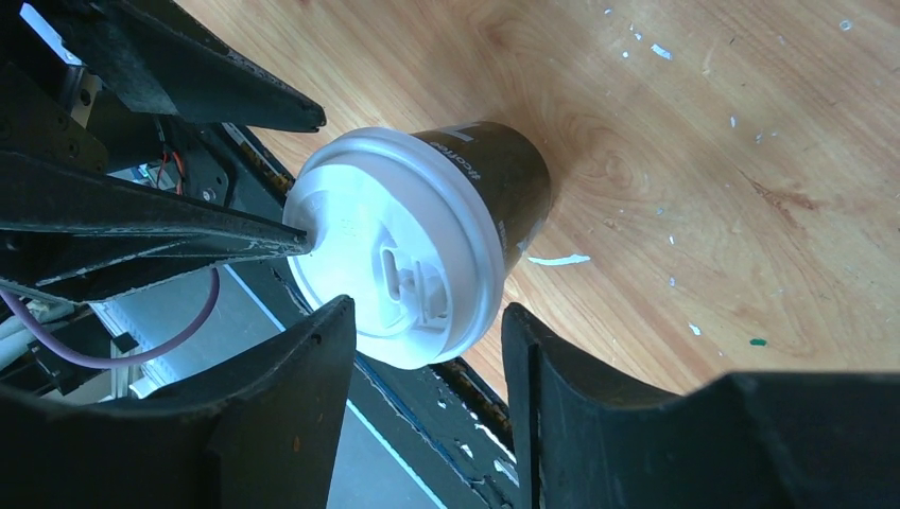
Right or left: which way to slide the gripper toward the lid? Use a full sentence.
To bring the tool in line with the lid, nudge it left.
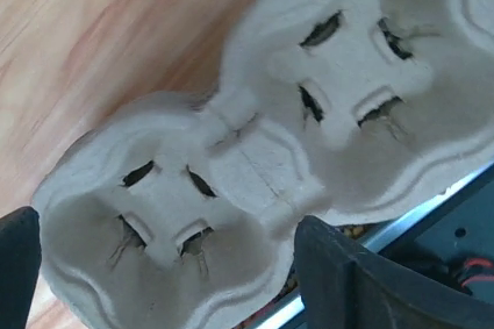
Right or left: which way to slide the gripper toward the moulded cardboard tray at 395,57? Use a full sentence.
To bring the tool in line with the moulded cardboard tray at 395,57, nudge it right.
